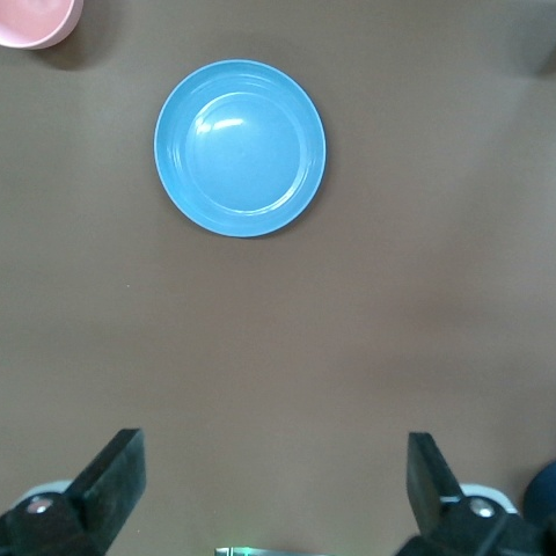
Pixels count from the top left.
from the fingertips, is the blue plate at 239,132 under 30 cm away No
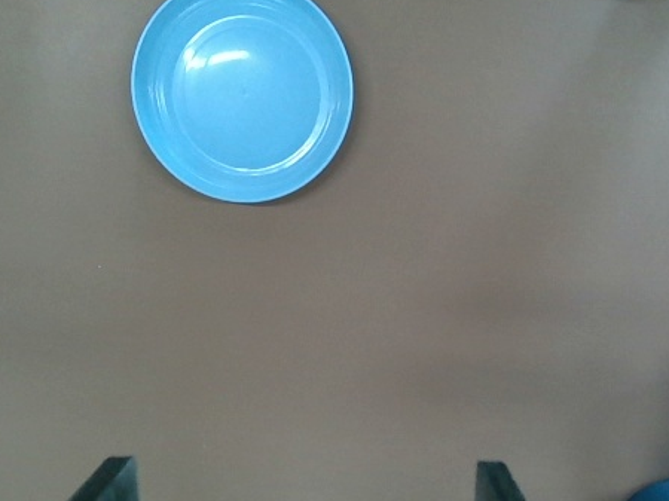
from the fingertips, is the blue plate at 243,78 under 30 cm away No
